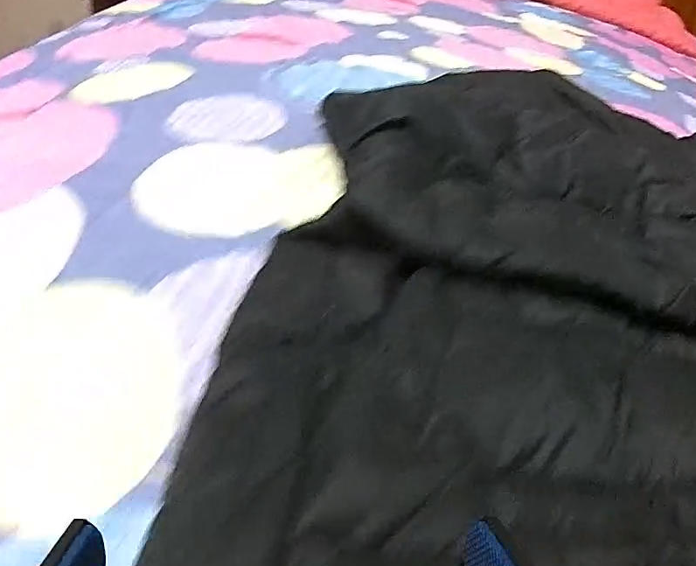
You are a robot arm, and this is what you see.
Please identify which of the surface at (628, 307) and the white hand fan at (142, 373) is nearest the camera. Can't see any white hand fan.
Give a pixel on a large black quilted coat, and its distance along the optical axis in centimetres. (548, 391), 17 centimetres
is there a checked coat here No.
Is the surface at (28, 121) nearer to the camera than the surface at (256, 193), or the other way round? surface at (256, 193)
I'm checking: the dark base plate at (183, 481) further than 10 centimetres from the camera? Not found.
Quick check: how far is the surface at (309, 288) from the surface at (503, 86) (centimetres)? 25
